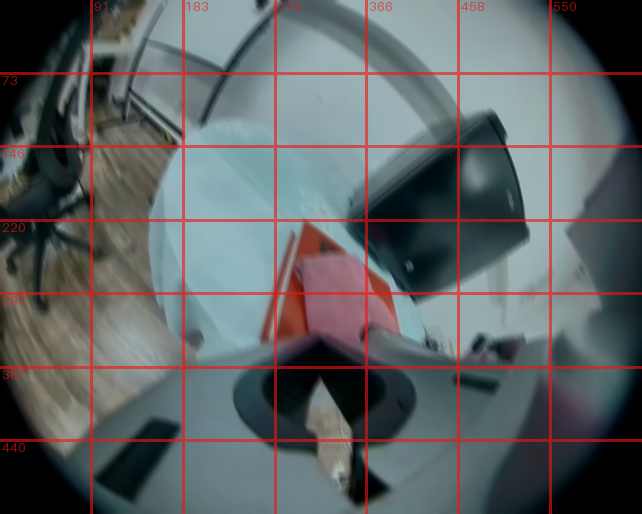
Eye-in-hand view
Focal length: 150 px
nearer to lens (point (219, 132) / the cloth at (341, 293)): the cloth at (341, 293)
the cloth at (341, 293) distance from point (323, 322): 4 cm
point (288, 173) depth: 35 cm
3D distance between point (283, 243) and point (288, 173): 24 cm
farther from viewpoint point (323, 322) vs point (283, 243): point (283, 243)
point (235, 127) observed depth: 30 cm
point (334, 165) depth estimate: 80 cm
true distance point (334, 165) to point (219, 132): 69 cm
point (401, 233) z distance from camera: 35 cm
